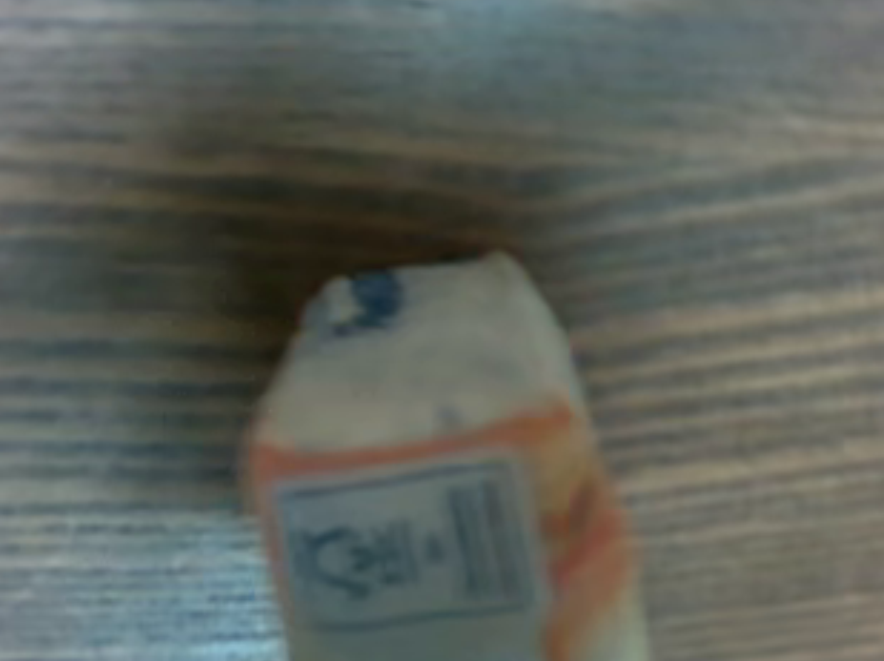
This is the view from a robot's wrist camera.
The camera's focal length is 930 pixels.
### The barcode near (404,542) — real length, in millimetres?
18mm

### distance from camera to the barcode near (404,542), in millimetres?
65mm

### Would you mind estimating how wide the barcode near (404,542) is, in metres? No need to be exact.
0.01m

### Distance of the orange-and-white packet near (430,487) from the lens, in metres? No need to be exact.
0.06m

